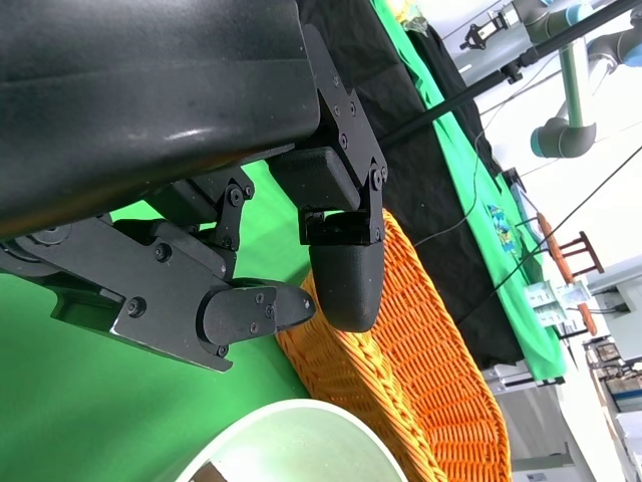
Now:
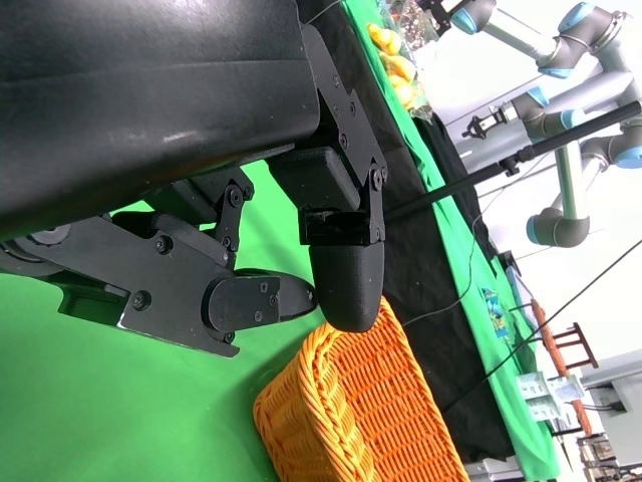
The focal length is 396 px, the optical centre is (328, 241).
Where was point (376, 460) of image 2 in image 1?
[394, 367]
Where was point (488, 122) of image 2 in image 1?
[487, 29]
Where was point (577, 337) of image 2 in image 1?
[583, 246]
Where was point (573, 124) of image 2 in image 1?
[578, 19]
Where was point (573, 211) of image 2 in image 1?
[579, 118]
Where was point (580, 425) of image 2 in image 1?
[586, 327]
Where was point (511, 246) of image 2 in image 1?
[514, 161]
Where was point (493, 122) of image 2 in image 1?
[492, 28]
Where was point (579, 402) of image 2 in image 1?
[585, 305]
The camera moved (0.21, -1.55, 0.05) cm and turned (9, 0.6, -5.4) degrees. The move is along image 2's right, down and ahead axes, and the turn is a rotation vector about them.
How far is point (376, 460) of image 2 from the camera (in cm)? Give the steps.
Same point in image 1: (394, 367)
Lens distortion: small
With the camera's turn undone = (394, 367) rotated by (-9, -0.6, 5.4) degrees = (378, 445)
Shift in y = 445 − 460 = -15 px
Pixels from centre = 445 − 241 = 204 px
Depth = (focal length × move down − pixels from centre × move ahead) / shift = (396 × (-1.55) − 204 × 0.05) / (-15) = (-613.8 − 10.2) / (-15) = -624 / (-15) = 41.6 cm
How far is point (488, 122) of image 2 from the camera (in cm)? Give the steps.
Same point in image 1: (487, 29)
Lens distortion: small
With the camera's turn undone = (487, 29) rotated by (-9, -0.6, 5.4) degrees = (487, 118)
Shift in y = 118 − 122 = -4 px, too small to triangulate
Estimated depth ≈ 131.9 cm
